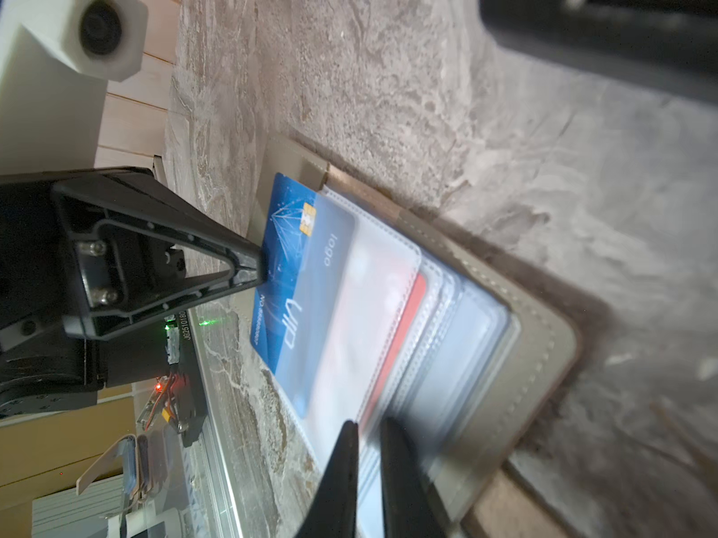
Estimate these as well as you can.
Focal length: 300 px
Starting at the red card @ <399, 342> in the picture, which horizontal direction leads away from the blue card @ <282, 288>, left or right?
Answer:
right
Suppose a depth sensor's output is colored so far things are bright and near things are dark. Which of the red card @ <399, 342> or the blue card @ <282, 288> shows up darker?
Answer:
the red card
Taking x as the pixel column, increasing rightward, which object would argmax over x return: the blue card @ <282, 288> or the red card @ <399, 342>?
Answer:
the red card
To make the red card @ <399, 342> as far from the camera as the blue card @ <282, 288>, which way would the red card @ <399, 342> need to move, toward the camera or away from the camera?
Answer:
away from the camera
